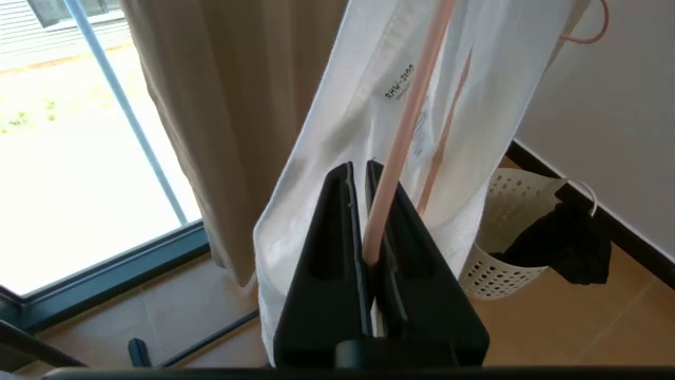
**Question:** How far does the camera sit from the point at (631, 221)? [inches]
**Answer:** About 51.7in.

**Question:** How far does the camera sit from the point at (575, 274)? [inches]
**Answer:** About 37.1in.

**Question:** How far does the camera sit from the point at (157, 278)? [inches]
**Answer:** About 47.6in.

